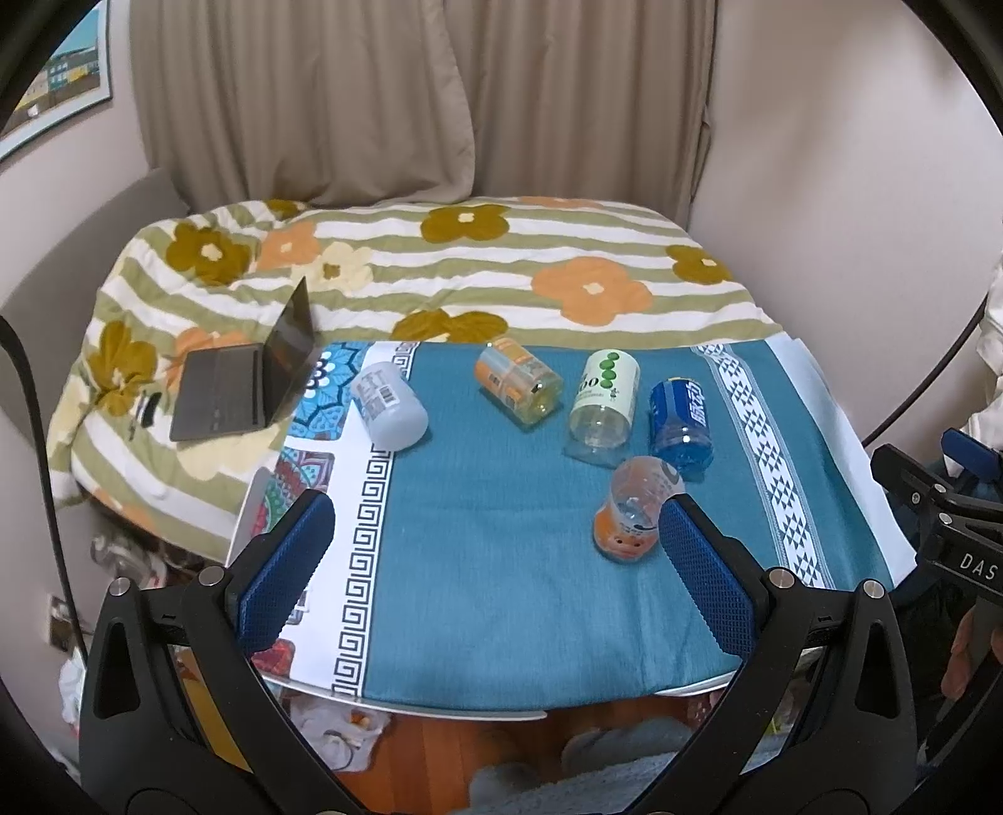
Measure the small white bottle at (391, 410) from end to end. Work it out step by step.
Physical size ≈ 9.0 cm
Edge pixels: (372, 364), (407, 447)
Apparent size = sqrt((407 - 372)^2 + (447 - 364)^2) = 90 px
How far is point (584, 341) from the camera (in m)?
0.772
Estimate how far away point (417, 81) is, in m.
0.951
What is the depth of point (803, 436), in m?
0.386
